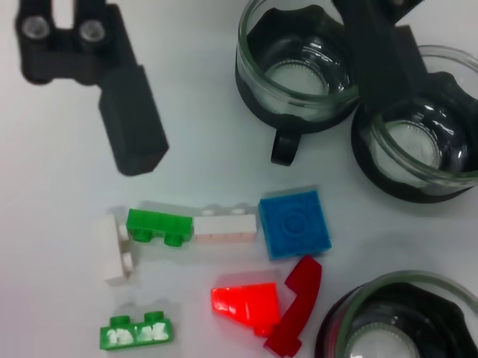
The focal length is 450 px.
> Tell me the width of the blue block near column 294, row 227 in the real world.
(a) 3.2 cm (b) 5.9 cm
a
